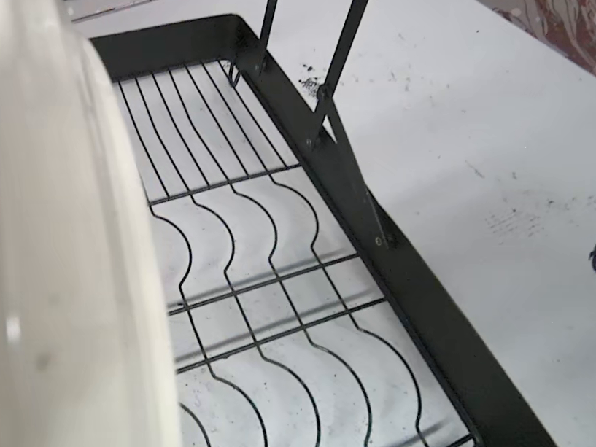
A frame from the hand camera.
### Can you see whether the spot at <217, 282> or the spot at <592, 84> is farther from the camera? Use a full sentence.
For the spot at <217, 282> versus the spot at <592, 84>, the deeper object is the spot at <592, 84>.

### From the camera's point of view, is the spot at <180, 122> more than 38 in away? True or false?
false

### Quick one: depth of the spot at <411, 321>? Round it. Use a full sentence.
Seen from the camera, the spot at <411, 321> lies at a depth of 15 in.

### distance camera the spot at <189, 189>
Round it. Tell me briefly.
The spot at <189, 189> sits 16 in from the camera.

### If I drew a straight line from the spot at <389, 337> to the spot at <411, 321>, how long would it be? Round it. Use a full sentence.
The spot at <389, 337> and the spot at <411, 321> sit about 1 in from each other.

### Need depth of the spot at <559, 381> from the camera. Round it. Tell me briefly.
The depth of the spot at <559, 381> is 16 in.

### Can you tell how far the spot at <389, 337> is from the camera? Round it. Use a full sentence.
The distance from the camera to the spot at <389, 337> is 15 in.

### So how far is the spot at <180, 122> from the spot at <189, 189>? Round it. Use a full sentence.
The vector from the spot at <180, 122> to the spot at <189, 189> has a length of 3 in.

